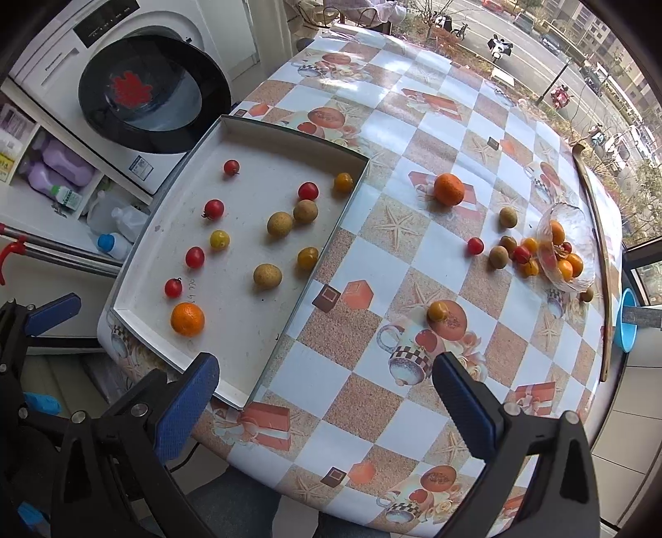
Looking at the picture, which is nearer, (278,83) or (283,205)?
(283,205)

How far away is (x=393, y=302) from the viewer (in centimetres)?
26.0

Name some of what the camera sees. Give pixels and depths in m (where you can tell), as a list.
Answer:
- counter [372, 397]: 0.246 m
- tipped glass bowl [579, 232]

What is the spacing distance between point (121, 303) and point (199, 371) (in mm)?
261

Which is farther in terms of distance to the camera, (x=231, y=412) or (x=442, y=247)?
(x=442, y=247)

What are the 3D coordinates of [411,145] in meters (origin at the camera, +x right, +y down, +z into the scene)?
(0.115, -0.183, 0.289)

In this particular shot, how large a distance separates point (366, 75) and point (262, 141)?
218 mm

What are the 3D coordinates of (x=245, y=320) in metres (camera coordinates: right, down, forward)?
(-0.083, 0.040, 0.257)

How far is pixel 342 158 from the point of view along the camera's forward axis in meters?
0.267

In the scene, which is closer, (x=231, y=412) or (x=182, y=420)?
(x=182, y=420)

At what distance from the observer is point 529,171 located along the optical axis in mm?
281

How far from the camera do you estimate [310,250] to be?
0.817 feet

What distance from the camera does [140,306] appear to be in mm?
262

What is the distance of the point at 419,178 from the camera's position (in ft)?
0.922

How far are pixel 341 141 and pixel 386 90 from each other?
0.141m

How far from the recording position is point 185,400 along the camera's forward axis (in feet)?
0.246

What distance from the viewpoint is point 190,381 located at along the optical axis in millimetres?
82

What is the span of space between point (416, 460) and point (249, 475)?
7.93 inches
